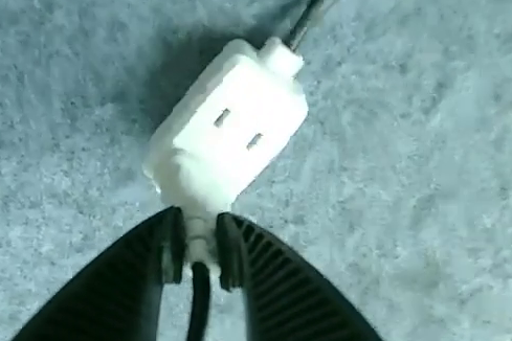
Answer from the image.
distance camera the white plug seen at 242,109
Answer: About 12.3 centimeters.
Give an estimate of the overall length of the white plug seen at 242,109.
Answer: Roughly 5.3 centimeters.
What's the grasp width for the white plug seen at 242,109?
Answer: 2.9 centimeters or so.
